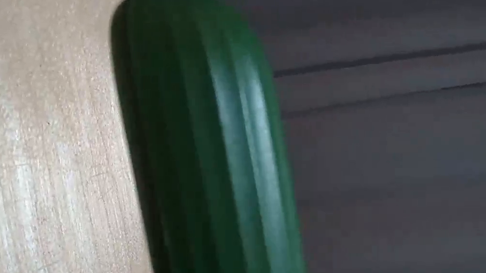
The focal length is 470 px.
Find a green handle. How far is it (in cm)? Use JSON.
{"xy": [197, 95], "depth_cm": 7.9}
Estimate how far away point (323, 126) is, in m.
0.995
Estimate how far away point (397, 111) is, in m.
0.970
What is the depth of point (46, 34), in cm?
16.6
